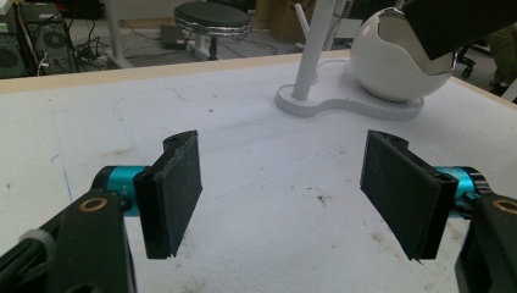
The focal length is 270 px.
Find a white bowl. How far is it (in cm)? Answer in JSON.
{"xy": [398, 73], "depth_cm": 32.5}
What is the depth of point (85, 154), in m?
0.220
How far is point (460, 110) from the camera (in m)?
0.434
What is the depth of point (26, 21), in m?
1.158
